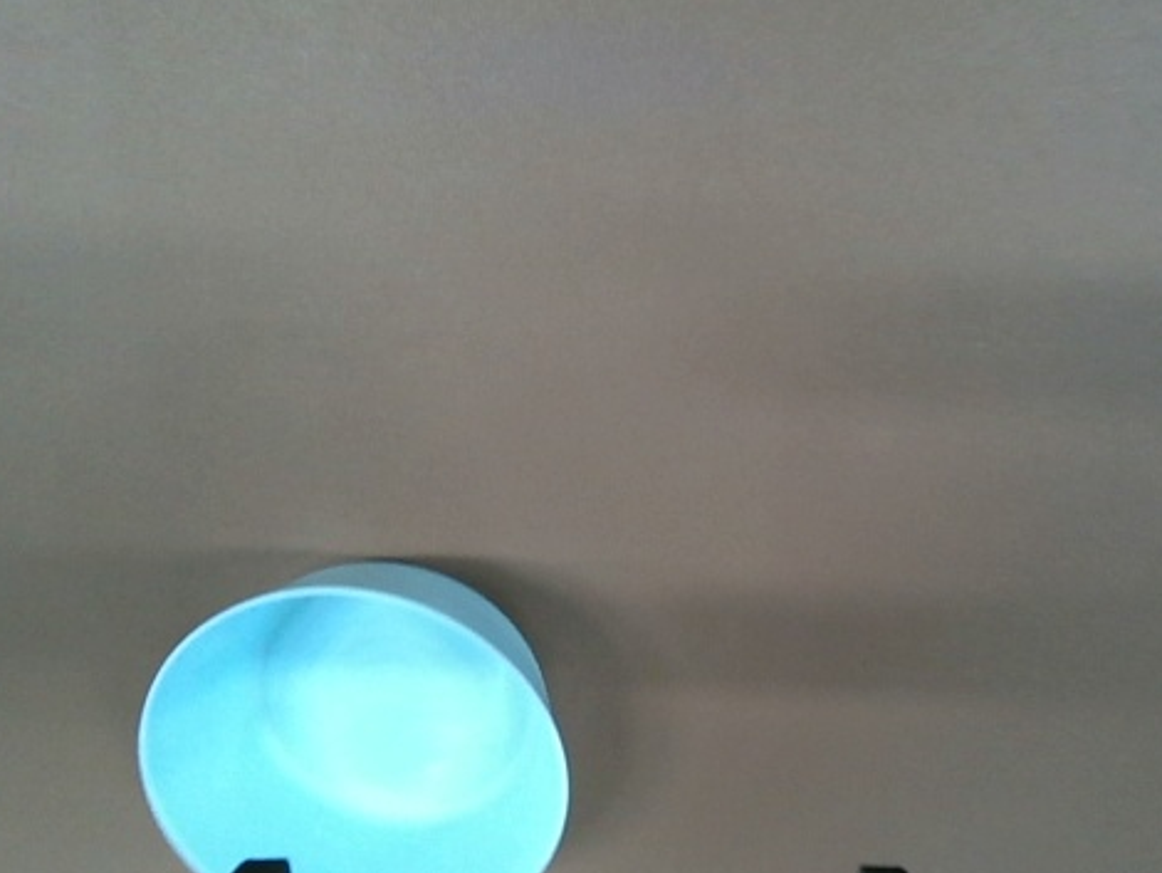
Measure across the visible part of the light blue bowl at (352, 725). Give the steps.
Physical size ≈ 11.5 cm
Opposite edges: (156, 820), (546, 708)
Apparent size = √((546 − 156)² + (820 − 708)²) = 406 px
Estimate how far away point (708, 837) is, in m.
0.324
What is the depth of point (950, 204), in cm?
25.0
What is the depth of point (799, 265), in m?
0.256
